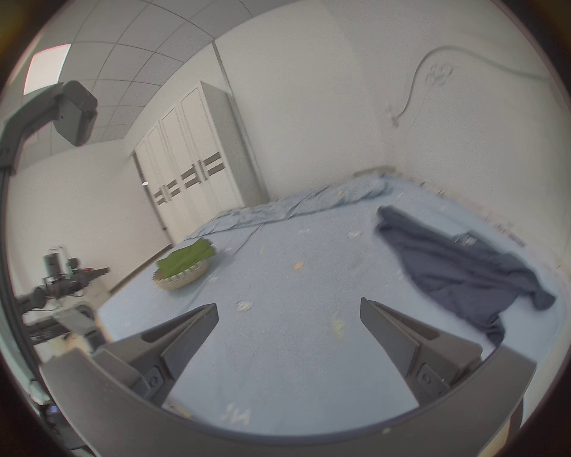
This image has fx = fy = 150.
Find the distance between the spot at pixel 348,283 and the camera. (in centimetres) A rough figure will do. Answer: 34 cm
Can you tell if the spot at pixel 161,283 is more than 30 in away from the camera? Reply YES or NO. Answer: NO
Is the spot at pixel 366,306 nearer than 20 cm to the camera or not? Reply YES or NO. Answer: YES
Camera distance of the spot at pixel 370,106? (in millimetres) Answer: 1281 mm
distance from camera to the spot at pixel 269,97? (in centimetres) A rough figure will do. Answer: 149 cm
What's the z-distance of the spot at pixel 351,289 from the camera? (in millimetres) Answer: 323 mm
